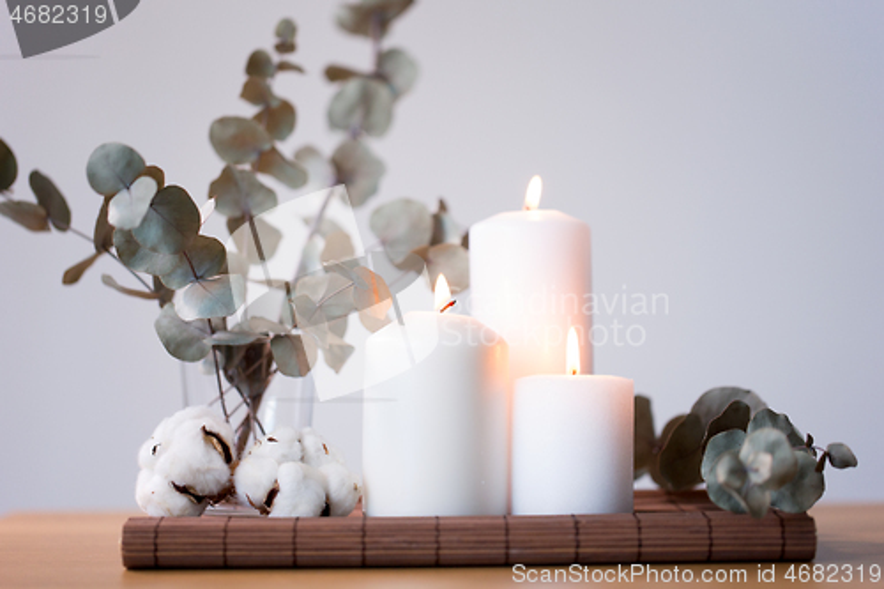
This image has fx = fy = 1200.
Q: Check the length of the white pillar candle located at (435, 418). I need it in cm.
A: Looks like 11.2 cm.
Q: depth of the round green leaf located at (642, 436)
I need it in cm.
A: 73.7 cm from the camera.
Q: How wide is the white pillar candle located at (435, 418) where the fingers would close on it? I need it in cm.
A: Looks like 7.1 cm.
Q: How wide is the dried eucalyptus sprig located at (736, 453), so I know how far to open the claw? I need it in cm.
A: About 5.6 cm across.
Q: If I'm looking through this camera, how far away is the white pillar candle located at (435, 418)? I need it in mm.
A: Roughly 585 mm.
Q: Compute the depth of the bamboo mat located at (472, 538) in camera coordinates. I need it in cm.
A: 54.6 cm.
